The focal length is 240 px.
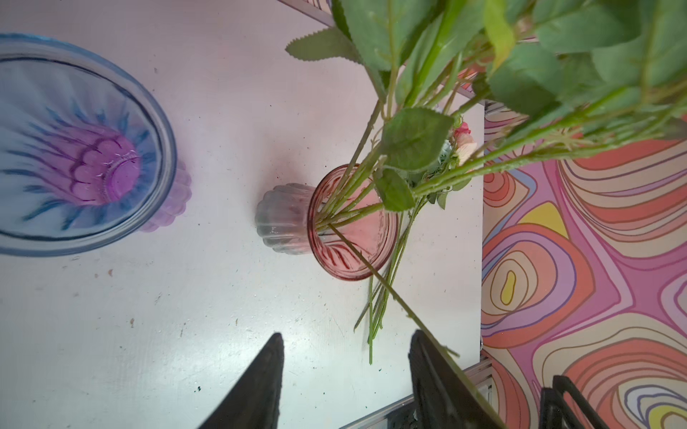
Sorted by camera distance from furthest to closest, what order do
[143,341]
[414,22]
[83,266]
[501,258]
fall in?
[501,258]
[143,341]
[83,266]
[414,22]

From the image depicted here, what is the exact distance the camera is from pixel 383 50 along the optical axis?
0.328 ft

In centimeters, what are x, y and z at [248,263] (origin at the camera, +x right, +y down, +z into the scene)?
(-15.0, 7.6, 37.0)

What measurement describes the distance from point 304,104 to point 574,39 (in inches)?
14.81

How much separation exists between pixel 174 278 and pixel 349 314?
0.295 meters

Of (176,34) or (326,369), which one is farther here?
(326,369)

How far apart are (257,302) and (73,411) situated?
21.5cm

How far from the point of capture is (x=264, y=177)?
384 mm

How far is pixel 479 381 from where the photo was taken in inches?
27.03

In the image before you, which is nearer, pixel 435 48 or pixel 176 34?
pixel 435 48

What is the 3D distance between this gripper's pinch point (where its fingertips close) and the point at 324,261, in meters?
0.108

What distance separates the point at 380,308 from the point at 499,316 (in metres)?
0.447

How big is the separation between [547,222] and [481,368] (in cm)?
42.5

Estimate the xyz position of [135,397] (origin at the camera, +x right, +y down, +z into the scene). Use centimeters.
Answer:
(-26.4, 21.9, 30.1)

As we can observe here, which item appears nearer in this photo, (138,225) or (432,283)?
(138,225)

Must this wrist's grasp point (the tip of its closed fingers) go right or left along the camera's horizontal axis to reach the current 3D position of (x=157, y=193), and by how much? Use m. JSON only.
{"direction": "left", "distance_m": 0.109}

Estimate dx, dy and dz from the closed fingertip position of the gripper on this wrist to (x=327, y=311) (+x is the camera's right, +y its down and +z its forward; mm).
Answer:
(-32, 123, 346)

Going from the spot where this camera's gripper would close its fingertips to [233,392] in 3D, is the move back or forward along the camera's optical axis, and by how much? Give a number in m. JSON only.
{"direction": "back", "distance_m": 0.029}

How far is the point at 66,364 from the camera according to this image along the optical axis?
0.887 ft

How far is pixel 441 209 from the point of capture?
1.995 feet

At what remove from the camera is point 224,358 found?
0.352 m

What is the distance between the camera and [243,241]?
0.368 metres

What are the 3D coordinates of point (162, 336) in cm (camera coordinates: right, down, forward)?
(-24.1, 15.5, 31.5)

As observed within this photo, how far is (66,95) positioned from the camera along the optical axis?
0.134m

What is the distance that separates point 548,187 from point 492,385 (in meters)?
0.559

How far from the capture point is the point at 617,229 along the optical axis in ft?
1.699

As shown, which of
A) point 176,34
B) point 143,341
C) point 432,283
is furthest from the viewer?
point 432,283
